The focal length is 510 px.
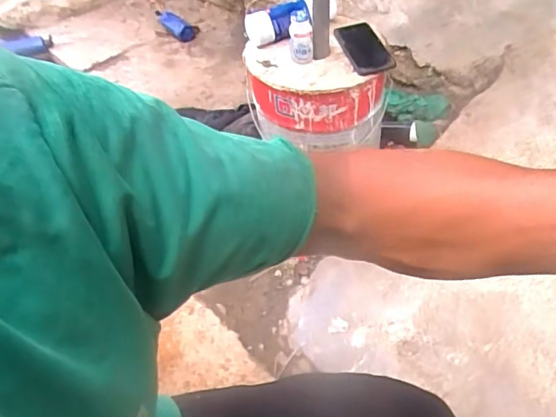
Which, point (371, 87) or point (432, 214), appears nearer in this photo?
point (432, 214)

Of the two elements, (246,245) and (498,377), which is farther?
(498,377)

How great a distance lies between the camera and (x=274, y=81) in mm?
986

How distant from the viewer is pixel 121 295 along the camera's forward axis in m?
0.259

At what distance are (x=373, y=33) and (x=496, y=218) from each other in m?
0.859

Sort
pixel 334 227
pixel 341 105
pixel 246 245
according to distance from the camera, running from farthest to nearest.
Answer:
1. pixel 341 105
2. pixel 334 227
3. pixel 246 245

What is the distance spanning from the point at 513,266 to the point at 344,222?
118 mm

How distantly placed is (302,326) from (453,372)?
29.0 centimetres

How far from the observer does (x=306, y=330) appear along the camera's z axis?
3.183 feet

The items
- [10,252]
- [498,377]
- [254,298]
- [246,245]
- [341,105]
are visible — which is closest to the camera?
[10,252]

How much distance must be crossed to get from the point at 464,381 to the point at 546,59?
825 millimetres

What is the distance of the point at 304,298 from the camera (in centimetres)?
101.4

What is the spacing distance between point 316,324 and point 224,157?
28.34 inches

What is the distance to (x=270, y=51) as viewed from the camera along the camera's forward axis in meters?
1.041

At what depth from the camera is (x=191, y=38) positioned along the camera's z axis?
193.8 centimetres

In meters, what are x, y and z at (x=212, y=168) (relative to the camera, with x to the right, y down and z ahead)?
(-0.036, -0.022, 0.286)

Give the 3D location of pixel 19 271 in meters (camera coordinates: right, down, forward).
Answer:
(-0.105, 0.026, 0.221)

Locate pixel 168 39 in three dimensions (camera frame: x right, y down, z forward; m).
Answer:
(-0.420, -0.654, 1.997)

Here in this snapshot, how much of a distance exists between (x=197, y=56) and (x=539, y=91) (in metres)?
1.201

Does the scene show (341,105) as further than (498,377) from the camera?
Yes

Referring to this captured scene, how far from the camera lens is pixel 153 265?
10.98 inches

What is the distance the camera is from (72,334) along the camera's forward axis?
0.797 feet

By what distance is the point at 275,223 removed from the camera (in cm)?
31.1
